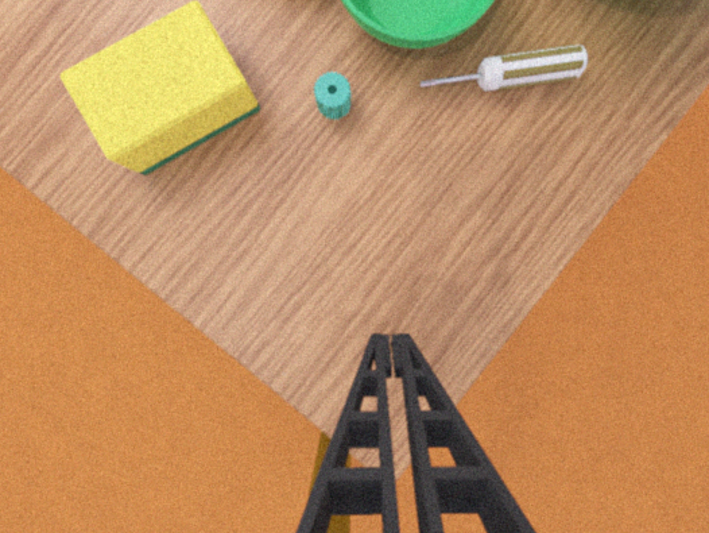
Does the camera see point [530, 401] at a greater distance than the sponge at [161, 91]? Reply YES or NO.
YES
Let me know how far beyond the screwdriver at [525, 69] point [256, 404] sits along the viewing direction. Answer in a sentence.
The offset in depth of point [256, 404] relative to the screwdriver at [525, 69] is 85.0 centimetres.
What's the depth of the gear at [336, 101] in this frame? Answer in a sentence.
The photo places the gear at [336, 101] at a depth of 21.2 centimetres.
